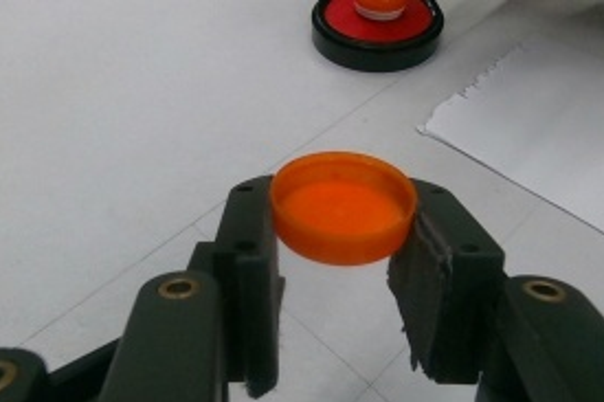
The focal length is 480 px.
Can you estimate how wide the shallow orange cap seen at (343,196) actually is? Roughly 3 centimeters
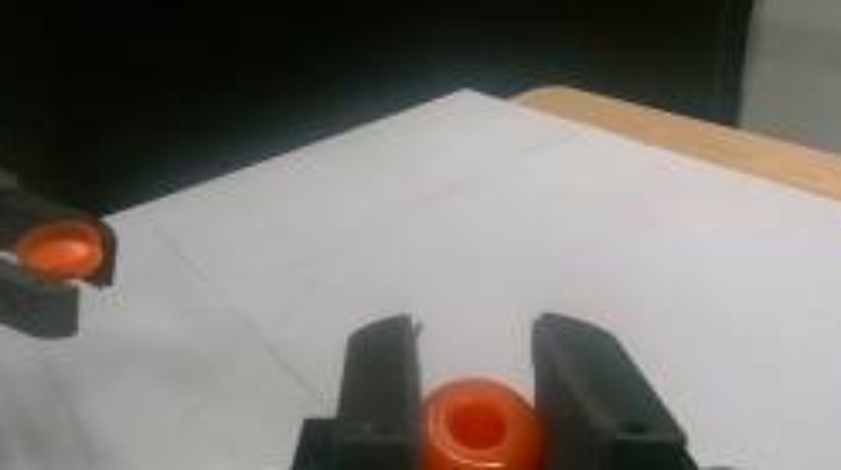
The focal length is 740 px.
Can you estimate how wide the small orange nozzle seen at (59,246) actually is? Roughly 3 centimeters
